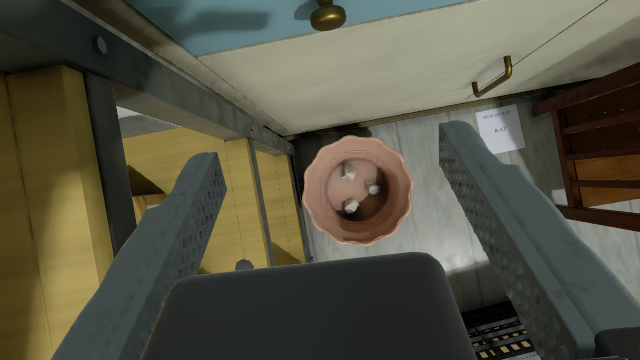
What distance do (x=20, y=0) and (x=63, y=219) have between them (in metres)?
0.100

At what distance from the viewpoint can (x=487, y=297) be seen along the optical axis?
3.666 ft

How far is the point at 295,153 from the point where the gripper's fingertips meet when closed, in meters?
0.984

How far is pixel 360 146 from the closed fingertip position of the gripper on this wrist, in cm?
83.6

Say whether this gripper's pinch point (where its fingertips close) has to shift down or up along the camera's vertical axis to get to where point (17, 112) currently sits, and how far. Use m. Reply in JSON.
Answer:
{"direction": "up", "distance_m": 0.025}

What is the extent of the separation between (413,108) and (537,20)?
53.9 centimetres

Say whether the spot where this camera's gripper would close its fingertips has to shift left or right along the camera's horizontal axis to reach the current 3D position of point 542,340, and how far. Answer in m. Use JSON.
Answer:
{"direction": "right", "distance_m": 0.040}

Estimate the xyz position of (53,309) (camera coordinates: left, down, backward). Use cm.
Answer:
(13.1, 6.4, -22.1)

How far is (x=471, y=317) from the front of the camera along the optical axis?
109.7 centimetres

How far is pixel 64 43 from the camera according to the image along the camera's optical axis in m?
0.220

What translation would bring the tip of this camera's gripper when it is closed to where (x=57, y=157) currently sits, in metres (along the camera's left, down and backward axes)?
(0.132, -0.003, -0.053)

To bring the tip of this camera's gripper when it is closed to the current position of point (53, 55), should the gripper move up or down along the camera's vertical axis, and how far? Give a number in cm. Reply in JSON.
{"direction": "up", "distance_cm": 5.0}

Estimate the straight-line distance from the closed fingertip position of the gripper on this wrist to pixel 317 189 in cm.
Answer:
87.2

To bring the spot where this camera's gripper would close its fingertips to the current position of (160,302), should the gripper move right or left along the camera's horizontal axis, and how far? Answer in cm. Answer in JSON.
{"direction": "left", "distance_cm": 4.1}

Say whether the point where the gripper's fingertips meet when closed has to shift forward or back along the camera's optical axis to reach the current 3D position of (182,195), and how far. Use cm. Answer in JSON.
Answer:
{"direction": "back", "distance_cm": 3.0}

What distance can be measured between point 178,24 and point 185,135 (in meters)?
0.299

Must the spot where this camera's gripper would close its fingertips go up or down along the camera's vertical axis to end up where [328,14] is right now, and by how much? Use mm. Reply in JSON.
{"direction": "up", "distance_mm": 105}

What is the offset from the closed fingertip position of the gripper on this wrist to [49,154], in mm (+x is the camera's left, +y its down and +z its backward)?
(136, -4, -53)

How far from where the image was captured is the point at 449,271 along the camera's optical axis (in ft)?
3.686

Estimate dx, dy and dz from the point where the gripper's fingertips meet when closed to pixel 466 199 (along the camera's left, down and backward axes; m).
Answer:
(-0.040, 0.014, 0.036)
